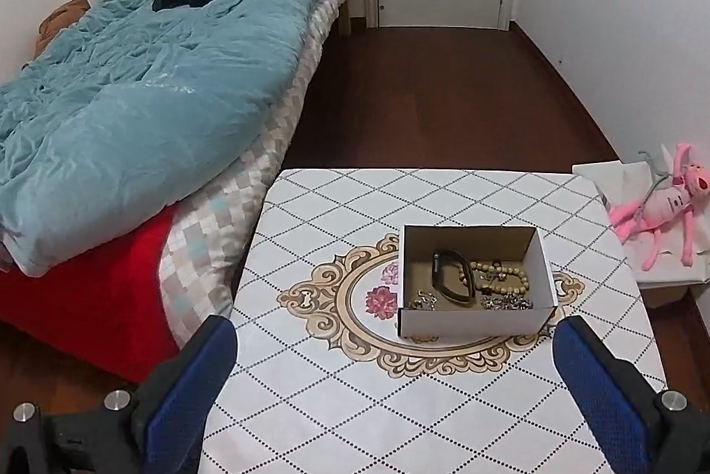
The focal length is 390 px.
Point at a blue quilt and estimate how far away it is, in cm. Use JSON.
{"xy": [139, 102], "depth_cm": 50.0}
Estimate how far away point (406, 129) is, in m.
1.48
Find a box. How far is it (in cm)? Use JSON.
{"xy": [509, 245], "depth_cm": 48.6}
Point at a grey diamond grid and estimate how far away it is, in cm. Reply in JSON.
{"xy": [345, 461], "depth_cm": 33.3}
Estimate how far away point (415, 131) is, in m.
1.47
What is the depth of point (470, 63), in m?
1.91
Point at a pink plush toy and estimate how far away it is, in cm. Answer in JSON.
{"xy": [660, 208], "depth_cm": 83.0}
